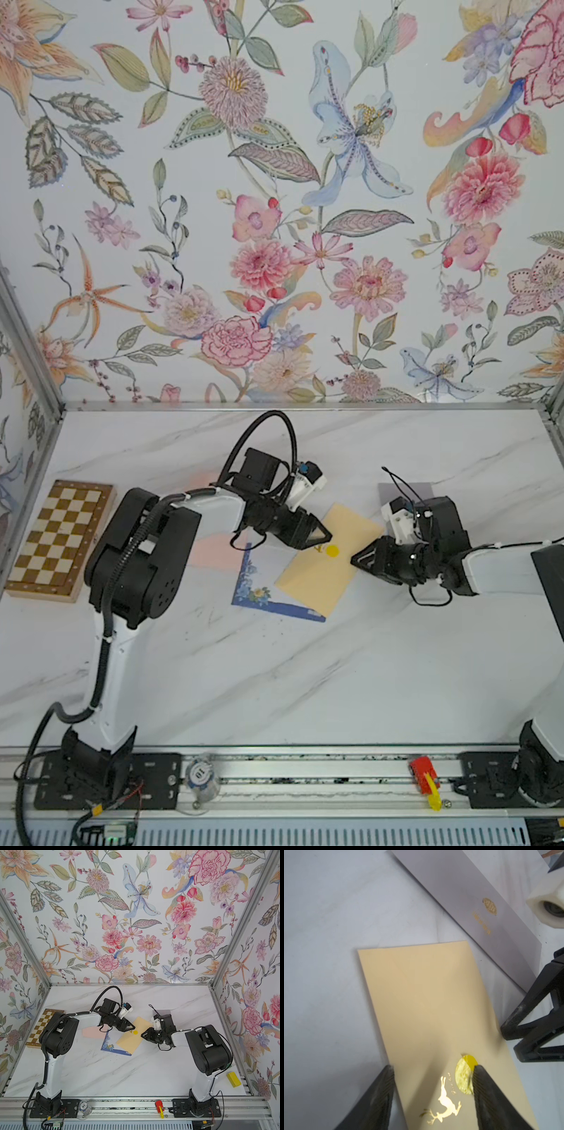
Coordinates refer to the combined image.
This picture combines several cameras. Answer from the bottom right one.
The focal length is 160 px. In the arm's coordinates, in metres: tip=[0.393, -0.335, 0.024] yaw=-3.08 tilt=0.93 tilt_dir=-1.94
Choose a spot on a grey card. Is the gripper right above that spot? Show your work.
Grey card: at (479, 918)
Going straight down, the gripper lands at: (424, 1071)
Error right in the picture ≈ 0.068 m
Error up in the picture ≈ 0.150 m
Picture right, in the arm's axes = (cos(yaw), sin(yaw)) = (cos(-3.08), sin(-3.08)) = (-0.998, -0.062)
Picture up, in the arm's axes = (-sin(yaw), cos(yaw)) = (0.062, -0.998)
Move = error right × picture right + error up × picture up = 0.068 × (-0.998, -0.062) + 0.150 × (0.062, -0.998) = (-0.059, -0.154) m
New position = tip + move = (0.393, -0.335) + (-0.059, -0.154) = (0.334, -0.489) m
Distance to move = √((-0.059)² + (-0.154)²) = 0.165 m
Lined up (within 0.02 m)? 0.165 ≥ 0.02, so no
